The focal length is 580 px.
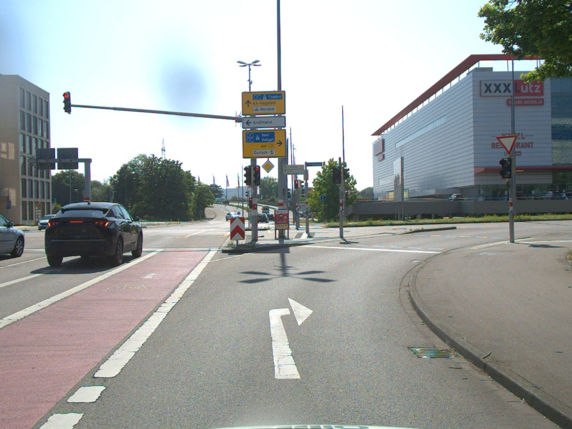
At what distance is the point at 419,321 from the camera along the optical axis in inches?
323

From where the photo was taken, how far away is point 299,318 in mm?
8433

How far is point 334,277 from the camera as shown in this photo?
519 inches

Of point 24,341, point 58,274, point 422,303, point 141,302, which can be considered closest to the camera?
point 24,341

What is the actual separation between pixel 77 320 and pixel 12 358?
6.93 feet

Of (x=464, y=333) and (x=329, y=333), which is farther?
(x=329, y=333)

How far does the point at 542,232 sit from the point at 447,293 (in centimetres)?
1901

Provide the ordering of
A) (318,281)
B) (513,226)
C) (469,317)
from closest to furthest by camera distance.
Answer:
1. (469,317)
2. (318,281)
3. (513,226)

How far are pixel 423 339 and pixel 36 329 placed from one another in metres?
5.01

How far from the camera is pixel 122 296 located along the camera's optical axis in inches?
416

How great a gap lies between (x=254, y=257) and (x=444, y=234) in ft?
39.1

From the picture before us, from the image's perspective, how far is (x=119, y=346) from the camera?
666 cm

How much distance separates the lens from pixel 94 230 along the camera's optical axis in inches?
586

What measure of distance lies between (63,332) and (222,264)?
8634 millimetres

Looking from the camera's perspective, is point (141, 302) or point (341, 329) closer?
point (341, 329)

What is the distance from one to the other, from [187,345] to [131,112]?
2036cm

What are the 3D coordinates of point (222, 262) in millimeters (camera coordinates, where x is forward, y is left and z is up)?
(16592, 1823, -1310)

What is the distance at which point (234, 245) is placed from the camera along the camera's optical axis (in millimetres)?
21735

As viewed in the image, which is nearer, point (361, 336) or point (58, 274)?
point (361, 336)

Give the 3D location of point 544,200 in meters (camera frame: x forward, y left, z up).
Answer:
(61.35, -27.62, 1.48)

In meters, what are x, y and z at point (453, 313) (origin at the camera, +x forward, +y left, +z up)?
(8.24, -2.39, -1.34)

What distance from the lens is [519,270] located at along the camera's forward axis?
12.4 meters

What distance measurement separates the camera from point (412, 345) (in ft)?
22.2
